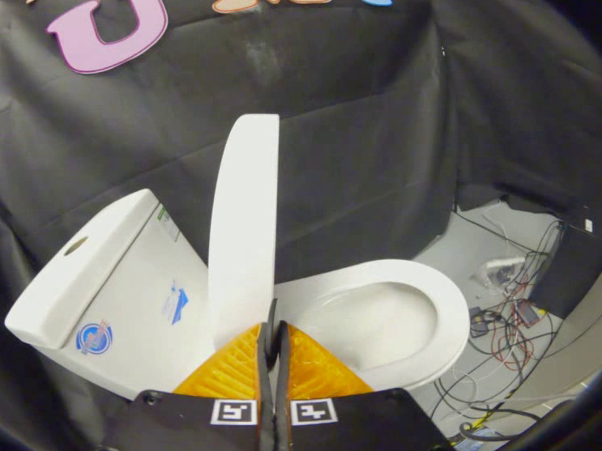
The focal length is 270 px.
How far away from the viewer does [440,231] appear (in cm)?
107.7

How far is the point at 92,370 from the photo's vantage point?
169mm

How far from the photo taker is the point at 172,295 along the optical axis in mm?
372

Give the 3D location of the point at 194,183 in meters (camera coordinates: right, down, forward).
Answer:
(-0.257, -0.118, 0.597)

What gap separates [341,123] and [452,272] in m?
0.727

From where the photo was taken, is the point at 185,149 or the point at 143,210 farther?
the point at 185,149

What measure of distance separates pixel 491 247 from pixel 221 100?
1144 mm

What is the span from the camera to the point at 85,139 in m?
0.423

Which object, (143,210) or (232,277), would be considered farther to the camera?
(143,210)

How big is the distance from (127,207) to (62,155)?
0.319 metres

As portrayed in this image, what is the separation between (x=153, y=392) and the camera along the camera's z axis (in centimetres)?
6.0

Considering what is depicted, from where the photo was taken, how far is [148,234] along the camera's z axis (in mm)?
365

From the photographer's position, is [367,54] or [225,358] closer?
[225,358]

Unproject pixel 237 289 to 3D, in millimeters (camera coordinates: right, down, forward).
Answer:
(-32, 37, 128)

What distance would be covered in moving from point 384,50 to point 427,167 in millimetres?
507

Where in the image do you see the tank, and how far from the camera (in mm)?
(109,280), 248 mm

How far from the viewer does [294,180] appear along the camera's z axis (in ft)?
2.349

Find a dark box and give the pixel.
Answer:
[571, 264]

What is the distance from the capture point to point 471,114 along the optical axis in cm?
90.0
